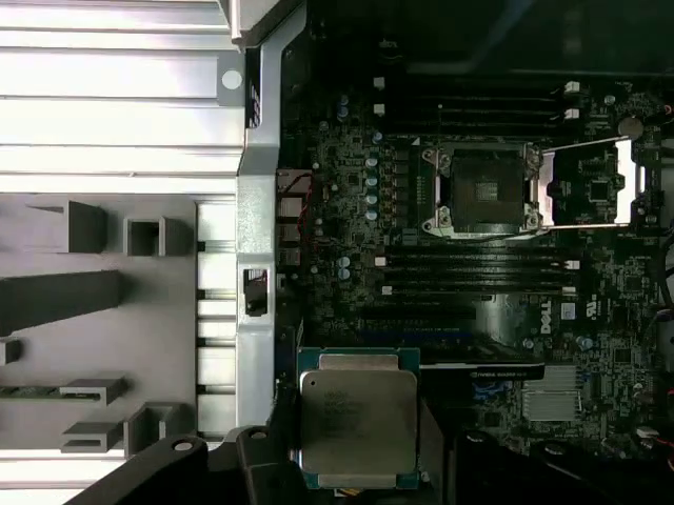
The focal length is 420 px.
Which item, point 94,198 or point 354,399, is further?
point 94,198

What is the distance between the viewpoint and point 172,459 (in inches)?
3.65

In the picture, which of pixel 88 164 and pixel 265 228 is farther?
pixel 88 164

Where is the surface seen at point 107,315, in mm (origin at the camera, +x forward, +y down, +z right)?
(338, 45, -185)

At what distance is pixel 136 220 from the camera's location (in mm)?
301

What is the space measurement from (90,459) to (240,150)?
0.937ft

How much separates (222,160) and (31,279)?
0.538 ft

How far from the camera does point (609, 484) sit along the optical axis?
93 mm

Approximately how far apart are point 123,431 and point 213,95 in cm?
28.5

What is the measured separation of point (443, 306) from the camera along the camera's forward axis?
1.084ft

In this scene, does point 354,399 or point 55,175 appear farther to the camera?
point 55,175

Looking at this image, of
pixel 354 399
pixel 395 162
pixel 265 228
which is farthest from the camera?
pixel 395 162

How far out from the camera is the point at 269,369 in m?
0.18

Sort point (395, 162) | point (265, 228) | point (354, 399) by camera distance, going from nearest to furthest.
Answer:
1. point (354, 399)
2. point (265, 228)
3. point (395, 162)

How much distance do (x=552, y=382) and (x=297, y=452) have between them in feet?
0.84

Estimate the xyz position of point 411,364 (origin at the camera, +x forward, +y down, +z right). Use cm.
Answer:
(16.0, 4.0, 2.9)

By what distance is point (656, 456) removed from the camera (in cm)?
33.5

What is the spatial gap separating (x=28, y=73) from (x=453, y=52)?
0.34 m

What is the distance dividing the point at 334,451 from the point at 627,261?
0.31 meters

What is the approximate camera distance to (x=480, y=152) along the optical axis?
0.33m

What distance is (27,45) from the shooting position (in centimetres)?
34.0

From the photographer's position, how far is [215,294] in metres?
0.35

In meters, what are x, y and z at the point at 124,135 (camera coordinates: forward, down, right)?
(0.341, -0.103, -0.173)
